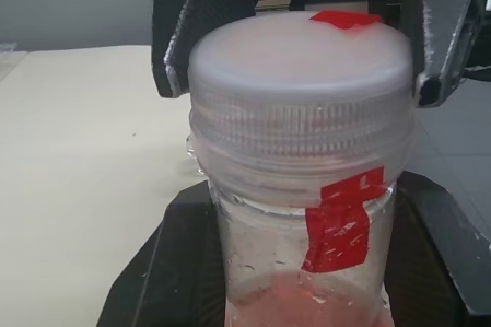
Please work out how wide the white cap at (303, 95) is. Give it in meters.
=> I'd estimate 0.033 m.
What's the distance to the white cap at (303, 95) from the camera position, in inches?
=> Around 2.2 in.
